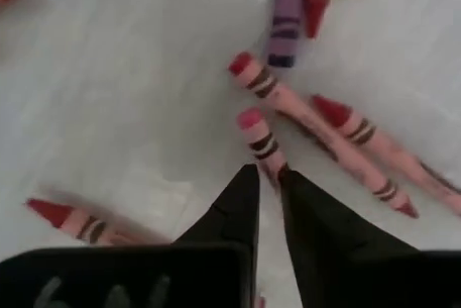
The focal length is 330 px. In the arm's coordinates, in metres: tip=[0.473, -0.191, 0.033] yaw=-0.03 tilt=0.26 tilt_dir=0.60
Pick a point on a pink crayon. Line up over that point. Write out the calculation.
Pink crayon: at (261, 142)
Spot straight below the gripper: (274, 177)
Gap right in the image ≈ -0.005 m
Gap up in the image ≈ 0.013 m
Image right, in the arm's axes = (cos(yaw), sin(yaw)) = (cos(-0.03), sin(-0.03)) = (1.000, -0.030)
Image up, in the arm's axes = (-sin(yaw), cos(yaw)) = (0.030, 1.000)
Move = gap right × image right + gap up × image up = -0.005 × (1.000, -0.030) + 0.013 × (0.030, 1.000) = (-0.005, 0.013) m
Goal = tip + move = (0.473, -0.191) + (-0.005, 0.013) = (0.468, -0.178) m
Length of the move = √((-0.005)² + 0.013²) = 0.014 m
Lined up to begin with (within 0.02 m)? 0.014 < 0.02, so yes
